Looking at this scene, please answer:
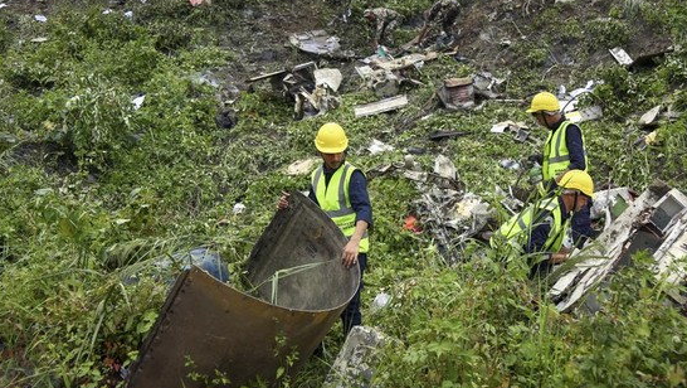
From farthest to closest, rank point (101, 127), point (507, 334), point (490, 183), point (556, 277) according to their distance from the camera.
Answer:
point (101, 127)
point (490, 183)
point (556, 277)
point (507, 334)

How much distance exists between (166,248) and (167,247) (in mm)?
71

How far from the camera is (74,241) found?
147 inches

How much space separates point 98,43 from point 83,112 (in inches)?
139

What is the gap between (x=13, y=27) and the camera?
1088 centimetres

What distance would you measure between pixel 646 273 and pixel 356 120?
17.7 ft

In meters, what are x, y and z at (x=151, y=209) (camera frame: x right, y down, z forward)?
(-1.70, 0.14, 5.30)

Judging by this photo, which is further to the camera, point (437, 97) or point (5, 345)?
point (437, 97)

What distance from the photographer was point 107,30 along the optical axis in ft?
31.7

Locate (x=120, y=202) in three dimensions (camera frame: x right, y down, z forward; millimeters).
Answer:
(-2185, 81, 5860)

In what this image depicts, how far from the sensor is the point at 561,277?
335 centimetres

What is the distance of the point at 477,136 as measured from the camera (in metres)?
6.48

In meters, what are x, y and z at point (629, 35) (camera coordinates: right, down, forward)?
(3.62, -2.00, 7.12)

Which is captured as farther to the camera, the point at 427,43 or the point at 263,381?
the point at 427,43

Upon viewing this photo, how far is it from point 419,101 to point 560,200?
4.20 metres

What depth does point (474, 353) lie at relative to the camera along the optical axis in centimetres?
243

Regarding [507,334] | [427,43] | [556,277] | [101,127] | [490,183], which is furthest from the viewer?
[427,43]

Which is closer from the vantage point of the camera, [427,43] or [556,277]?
[556,277]

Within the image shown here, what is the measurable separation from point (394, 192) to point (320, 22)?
243 inches

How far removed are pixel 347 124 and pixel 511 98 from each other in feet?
6.91

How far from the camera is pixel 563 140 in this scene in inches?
166

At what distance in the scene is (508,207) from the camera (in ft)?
16.4

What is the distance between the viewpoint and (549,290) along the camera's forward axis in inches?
129
